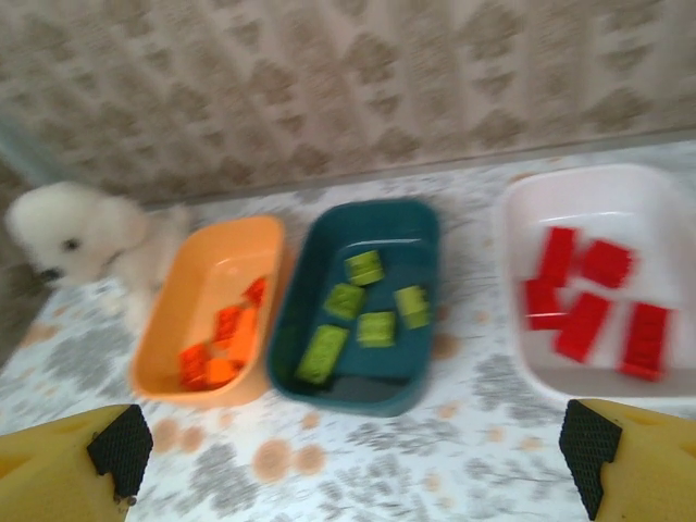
The teal tub at <381, 214> — depth? No need to be exact.
51 cm
Can you see whether the white tub at <609, 179> or point <25, 166> is farther from the camera?
point <25, 166>
Camera-to-point <10, 268> range? No need to be exact.
73 cm
In three-dimensional space, how far apart are the white tub at <609, 179> and the teal tub at <381, 214>? No need to be exact.
25 cm
How far from the camera would you say point <85, 439> is? No need to be exact.
7 cm
How far from point <85, 439> is point <95, 137>? No need to be exact.
79 cm
